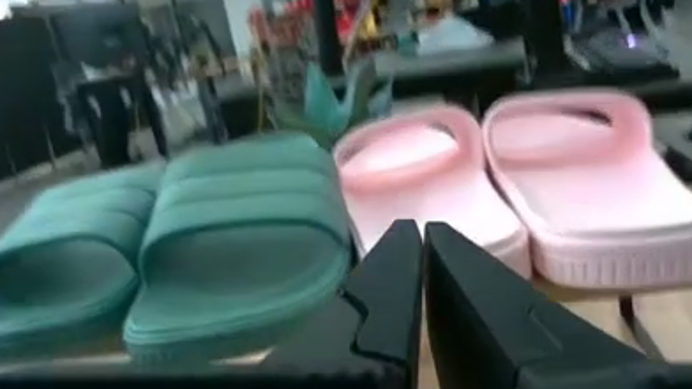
Prompt: To pick up the teal slide at (248, 243), how wide is it across? Give it in centimeters. Answer in JSON.
Response: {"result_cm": 11.2}

